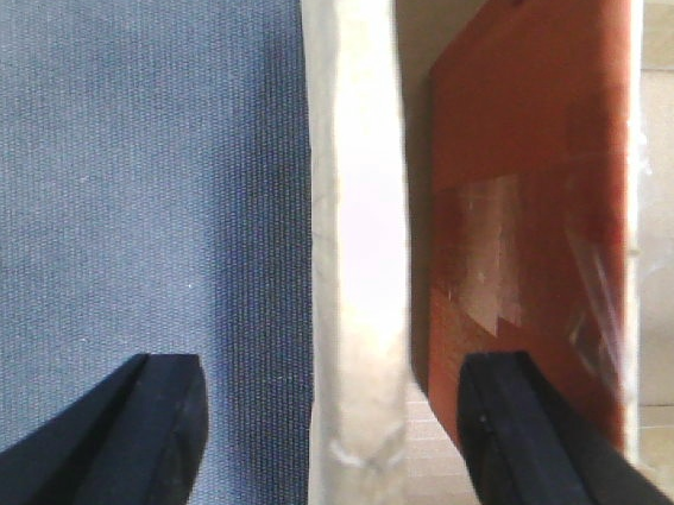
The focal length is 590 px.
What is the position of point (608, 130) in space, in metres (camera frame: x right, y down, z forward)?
(0.047, -0.021, 0.103)

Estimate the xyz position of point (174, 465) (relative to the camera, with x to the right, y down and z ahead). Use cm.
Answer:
(-2.4, 3.1, 8.7)

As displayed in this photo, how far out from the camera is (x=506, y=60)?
148 millimetres

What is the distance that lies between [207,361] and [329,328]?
0.600 feet

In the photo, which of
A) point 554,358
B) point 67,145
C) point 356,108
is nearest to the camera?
point 356,108

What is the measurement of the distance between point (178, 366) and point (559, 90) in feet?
0.303

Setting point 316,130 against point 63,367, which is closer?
point 316,130

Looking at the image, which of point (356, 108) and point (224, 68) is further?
point (224, 68)

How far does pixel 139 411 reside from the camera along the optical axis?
9.2cm

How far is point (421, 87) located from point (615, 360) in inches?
6.51

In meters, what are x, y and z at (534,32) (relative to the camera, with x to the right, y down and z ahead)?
(0.044, -0.050, 0.131)

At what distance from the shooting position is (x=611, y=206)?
0.102 meters

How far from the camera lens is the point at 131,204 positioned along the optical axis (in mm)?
246

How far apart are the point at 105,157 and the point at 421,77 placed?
137 millimetres

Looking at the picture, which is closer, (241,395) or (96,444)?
(96,444)

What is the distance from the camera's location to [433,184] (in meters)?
0.243

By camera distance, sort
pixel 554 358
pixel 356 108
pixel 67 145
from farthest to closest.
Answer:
1. pixel 67 145
2. pixel 554 358
3. pixel 356 108

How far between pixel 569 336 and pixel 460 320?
74 mm

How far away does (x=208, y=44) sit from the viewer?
0.244 meters

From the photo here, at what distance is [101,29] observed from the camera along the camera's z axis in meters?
0.241

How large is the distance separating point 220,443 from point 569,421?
19.2 cm

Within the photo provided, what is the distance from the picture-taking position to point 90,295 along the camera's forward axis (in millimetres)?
248

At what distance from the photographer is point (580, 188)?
112mm
